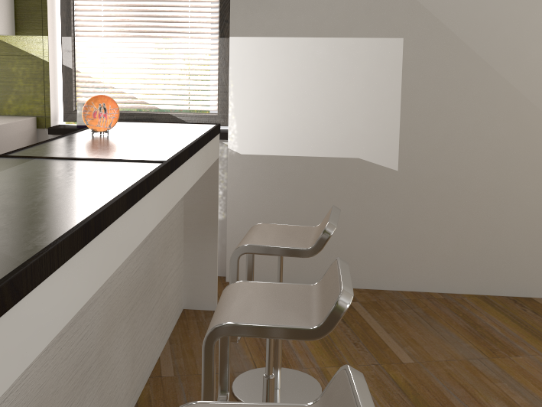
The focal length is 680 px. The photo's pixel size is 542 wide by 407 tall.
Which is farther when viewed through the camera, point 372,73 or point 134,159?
point 372,73

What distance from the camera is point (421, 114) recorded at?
4.34m

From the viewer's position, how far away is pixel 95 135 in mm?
3255

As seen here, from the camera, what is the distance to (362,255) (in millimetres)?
4560

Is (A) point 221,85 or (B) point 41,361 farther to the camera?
(A) point 221,85

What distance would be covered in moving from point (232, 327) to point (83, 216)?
0.62 metres

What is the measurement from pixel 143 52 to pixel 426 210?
2204 millimetres

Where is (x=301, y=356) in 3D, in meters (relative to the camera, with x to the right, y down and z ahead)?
(0.16, 0.79, 3.55)

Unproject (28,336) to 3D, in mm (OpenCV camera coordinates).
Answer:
(-453, 250, 1259)

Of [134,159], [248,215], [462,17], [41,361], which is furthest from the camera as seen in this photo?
[248,215]

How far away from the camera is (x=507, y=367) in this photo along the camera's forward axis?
3516mm

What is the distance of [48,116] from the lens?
15.1ft

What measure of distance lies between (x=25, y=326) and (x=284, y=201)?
3322mm

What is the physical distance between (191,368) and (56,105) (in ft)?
7.52

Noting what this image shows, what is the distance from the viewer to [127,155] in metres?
2.62

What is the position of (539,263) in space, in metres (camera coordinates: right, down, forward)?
(1.74, 0.39, 4.51)

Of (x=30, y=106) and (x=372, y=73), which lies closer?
(x=372, y=73)

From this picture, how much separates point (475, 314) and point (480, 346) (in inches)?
19.7

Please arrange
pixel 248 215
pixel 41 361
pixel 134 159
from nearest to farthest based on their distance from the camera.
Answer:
pixel 41 361 → pixel 134 159 → pixel 248 215

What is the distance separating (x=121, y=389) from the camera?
2.76 metres

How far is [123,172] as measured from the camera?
2.24m

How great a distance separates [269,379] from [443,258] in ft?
8.42

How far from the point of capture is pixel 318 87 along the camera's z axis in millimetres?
4344
